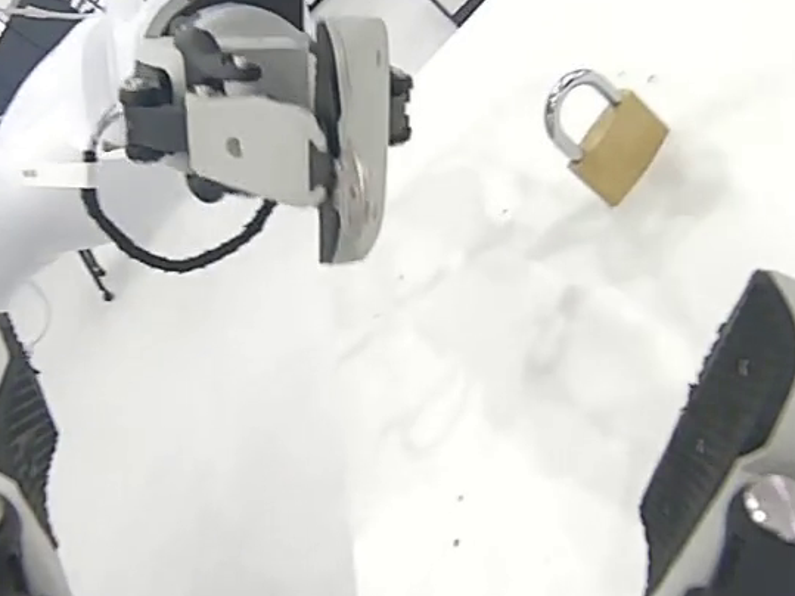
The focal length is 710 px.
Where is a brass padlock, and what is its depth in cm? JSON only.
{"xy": [621, 145], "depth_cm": 31.8}
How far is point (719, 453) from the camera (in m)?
0.085
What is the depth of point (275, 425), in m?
1.957
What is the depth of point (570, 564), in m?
0.261
